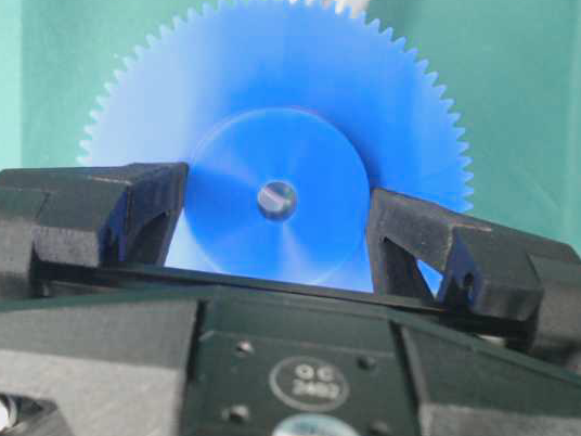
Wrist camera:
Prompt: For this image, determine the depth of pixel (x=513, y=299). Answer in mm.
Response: 119 mm

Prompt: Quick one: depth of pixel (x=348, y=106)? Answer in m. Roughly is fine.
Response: 0.18 m

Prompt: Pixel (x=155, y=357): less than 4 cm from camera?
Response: no

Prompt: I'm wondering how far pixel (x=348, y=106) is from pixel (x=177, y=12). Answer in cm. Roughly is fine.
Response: 13 cm

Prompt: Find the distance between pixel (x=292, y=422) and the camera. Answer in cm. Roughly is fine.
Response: 8 cm

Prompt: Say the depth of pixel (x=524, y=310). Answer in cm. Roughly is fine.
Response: 12 cm

